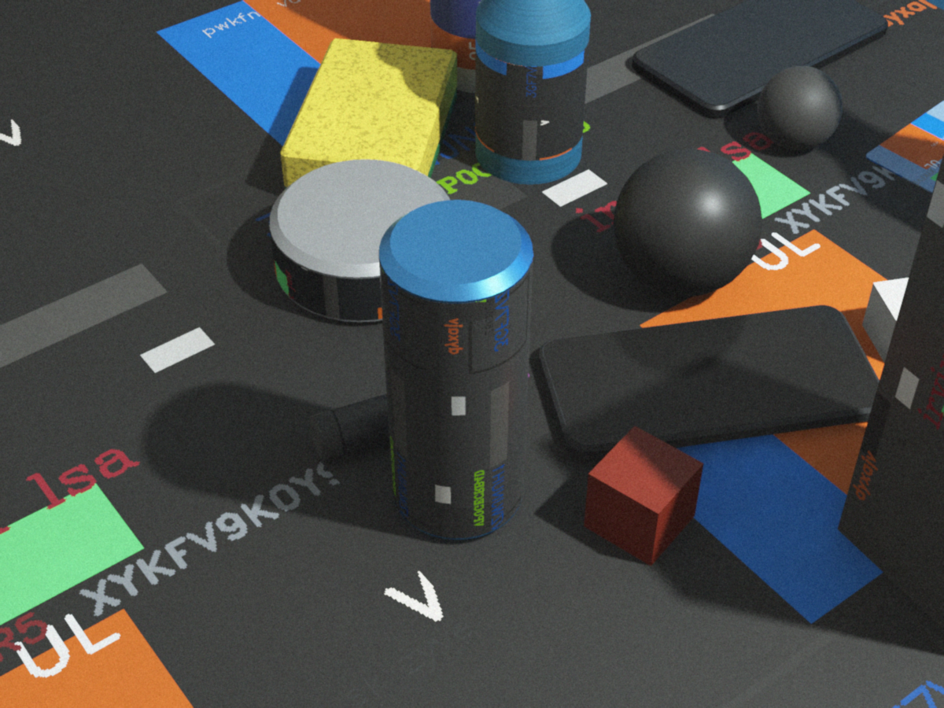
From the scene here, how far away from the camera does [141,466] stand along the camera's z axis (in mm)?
598

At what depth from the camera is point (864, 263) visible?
69.1 centimetres

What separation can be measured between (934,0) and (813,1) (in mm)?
402

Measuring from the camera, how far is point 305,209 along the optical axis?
663 mm

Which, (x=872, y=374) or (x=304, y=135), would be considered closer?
(x=872, y=374)

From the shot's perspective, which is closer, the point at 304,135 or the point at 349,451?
the point at 349,451

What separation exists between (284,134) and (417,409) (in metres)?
0.29

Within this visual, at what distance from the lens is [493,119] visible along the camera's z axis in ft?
2.35

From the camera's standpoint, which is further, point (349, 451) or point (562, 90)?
point (562, 90)

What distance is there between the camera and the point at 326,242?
647 mm

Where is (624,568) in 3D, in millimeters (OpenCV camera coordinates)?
(59, 83, 561)

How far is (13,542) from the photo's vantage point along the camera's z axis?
569 millimetres

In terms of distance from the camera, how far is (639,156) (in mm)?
751

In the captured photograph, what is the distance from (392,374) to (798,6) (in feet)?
1.45

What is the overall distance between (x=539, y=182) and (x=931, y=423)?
0.29 meters

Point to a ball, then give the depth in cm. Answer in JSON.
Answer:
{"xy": [687, 222], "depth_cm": 62.6}

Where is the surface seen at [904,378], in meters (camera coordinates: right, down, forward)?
(0.151, 0.009, 0.503)

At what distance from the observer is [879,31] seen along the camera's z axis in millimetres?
826
